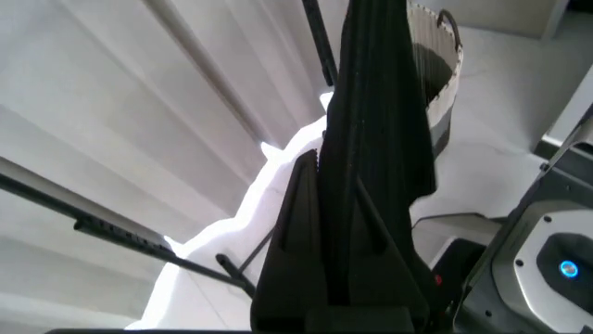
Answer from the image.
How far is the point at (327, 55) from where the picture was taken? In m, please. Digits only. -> 0.876
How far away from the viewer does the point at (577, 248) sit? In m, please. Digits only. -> 0.319
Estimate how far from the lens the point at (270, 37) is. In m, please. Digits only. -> 1.049
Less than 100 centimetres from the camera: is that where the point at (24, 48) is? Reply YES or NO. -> YES
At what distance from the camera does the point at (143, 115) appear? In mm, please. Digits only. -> 893
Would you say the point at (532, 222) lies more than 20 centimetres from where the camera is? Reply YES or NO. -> YES
